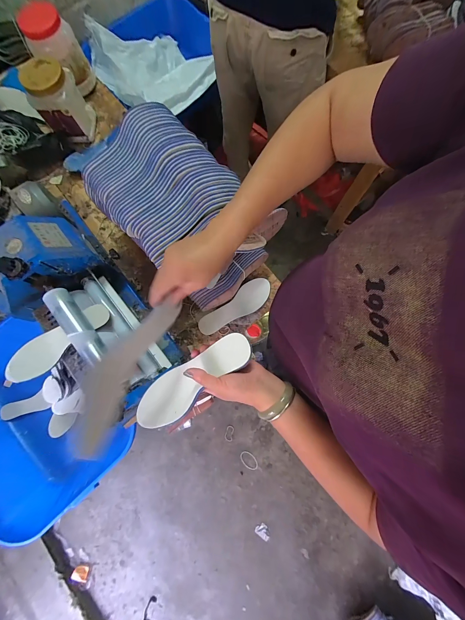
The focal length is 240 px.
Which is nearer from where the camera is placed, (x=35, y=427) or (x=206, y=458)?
(x=35, y=427)

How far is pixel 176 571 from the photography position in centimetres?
117.5

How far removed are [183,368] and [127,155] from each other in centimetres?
43.9

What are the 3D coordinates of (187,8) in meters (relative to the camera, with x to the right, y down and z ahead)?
(-0.217, -1.468, 1.165)

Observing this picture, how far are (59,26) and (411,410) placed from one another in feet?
4.309

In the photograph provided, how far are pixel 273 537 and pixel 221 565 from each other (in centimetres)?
29.0

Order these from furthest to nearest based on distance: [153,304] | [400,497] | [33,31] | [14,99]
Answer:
[14,99], [33,31], [153,304], [400,497]

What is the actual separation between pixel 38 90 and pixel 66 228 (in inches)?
17.27

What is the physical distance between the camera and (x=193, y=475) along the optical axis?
4.104 ft

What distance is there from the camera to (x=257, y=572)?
3.796 feet

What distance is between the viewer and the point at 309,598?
1126 millimetres

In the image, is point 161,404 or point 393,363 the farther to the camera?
point 161,404

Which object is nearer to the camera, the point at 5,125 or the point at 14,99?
the point at 5,125

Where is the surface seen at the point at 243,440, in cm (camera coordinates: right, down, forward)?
(5.9, 69.4, 126.7)

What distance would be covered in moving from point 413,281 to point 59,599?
1871mm

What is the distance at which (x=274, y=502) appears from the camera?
1.210 meters

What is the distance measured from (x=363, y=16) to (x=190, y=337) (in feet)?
4.188

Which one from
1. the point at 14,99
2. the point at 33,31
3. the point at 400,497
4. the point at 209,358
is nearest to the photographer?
the point at 400,497

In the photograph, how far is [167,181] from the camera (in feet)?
1.578

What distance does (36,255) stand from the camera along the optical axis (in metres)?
0.489

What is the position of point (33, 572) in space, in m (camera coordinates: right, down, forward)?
(-0.927, 1.228, 1.118)

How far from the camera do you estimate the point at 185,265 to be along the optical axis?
314mm

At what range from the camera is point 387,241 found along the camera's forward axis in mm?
184
